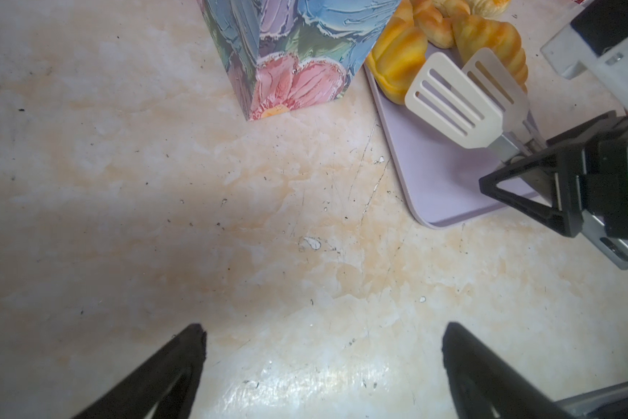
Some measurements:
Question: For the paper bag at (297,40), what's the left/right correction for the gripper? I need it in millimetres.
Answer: 15 mm to the left, roughly.

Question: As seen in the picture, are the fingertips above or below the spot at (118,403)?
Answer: In the picture, the fingertips are above the spot at (118,403).

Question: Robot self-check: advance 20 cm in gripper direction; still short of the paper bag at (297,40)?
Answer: no

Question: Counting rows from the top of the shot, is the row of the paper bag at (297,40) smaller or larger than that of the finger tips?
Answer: The row number is smaller for the paper bag at (297,40).

